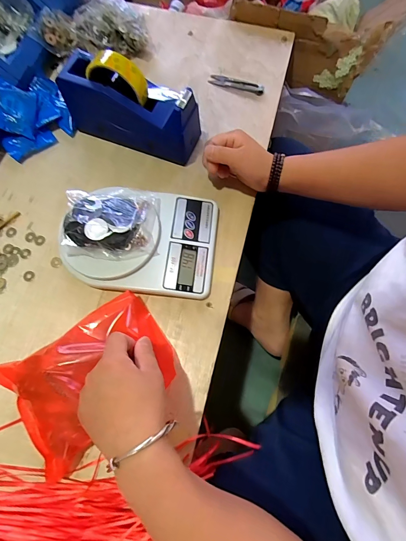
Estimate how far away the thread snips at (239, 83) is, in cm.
54.9
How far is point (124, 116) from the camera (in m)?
0.43
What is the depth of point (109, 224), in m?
0.40
